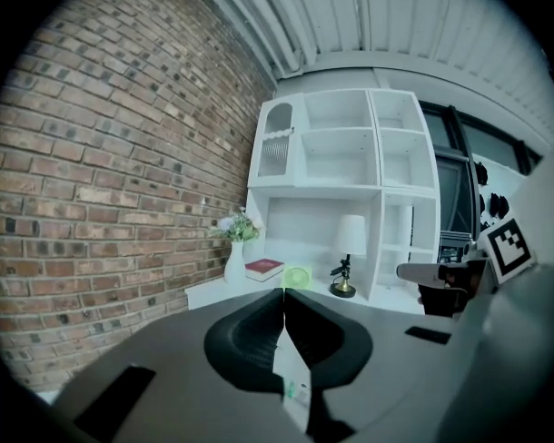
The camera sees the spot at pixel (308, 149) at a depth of 826mm.
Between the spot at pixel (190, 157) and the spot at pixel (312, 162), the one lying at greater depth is the spot at pixel (312, 162).
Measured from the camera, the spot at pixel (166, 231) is 509mm away.
